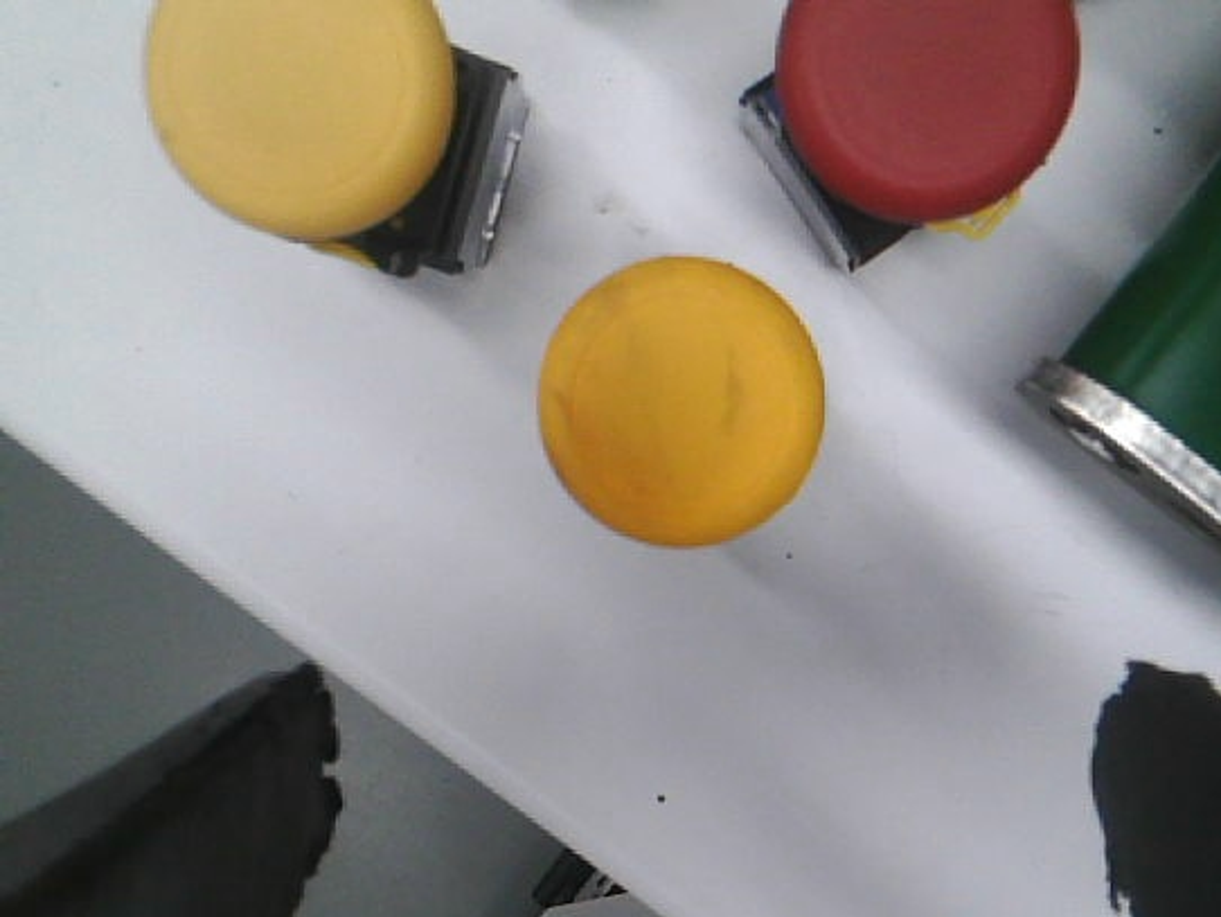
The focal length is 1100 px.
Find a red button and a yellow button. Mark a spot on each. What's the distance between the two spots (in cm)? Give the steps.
Red button: at (924, 107), depth: about 13.9 cm
Yellow button: at (683, 393), depth: about 14.3 cm
Gap across the image: about 4.7 cm
Depth gap = 14.3 - 13.9 = 0.4 cm
Distance = sqrt(gap across the image^2 + depth gap^2) = sqrt(4.7^2 + 0.4^2) = 4.7 cm
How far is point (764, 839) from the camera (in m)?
0.228
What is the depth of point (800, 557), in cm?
22.1
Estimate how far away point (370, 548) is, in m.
0.219
